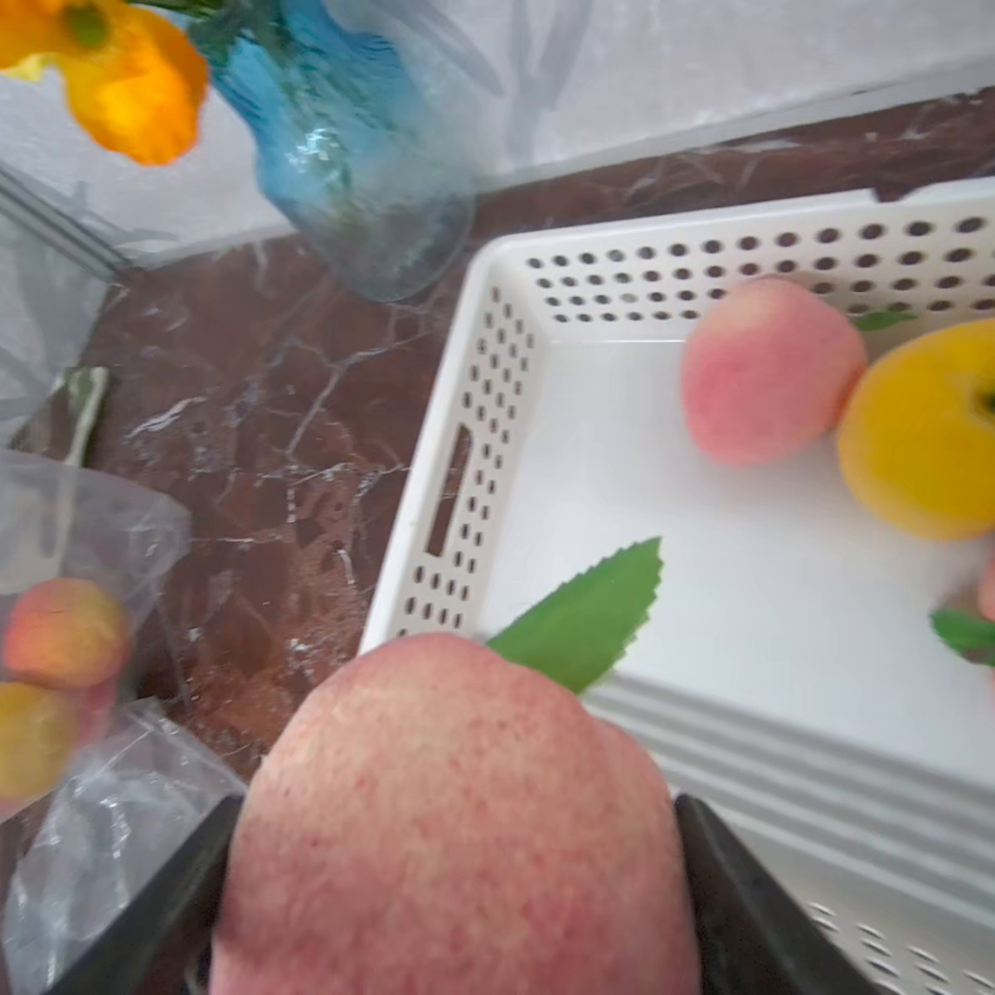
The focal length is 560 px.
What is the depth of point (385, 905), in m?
0.064
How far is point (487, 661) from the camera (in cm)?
8.8
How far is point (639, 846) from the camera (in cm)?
7.1
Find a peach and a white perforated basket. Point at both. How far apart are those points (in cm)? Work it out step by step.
Peach: at (776, 354), depth ≈ 23.2 cm
White perforated basket: at (986, 872), depth ≈ 20.3 cm
Difference in the image plane ≈ 19.3 cm
Depth difference = 23.2 − 20.3 = 2.9 cm
Straight-line distance = √(difference in the image plane² + depth difference²) = √(19.3² + 2.9²) = 19.5 cm
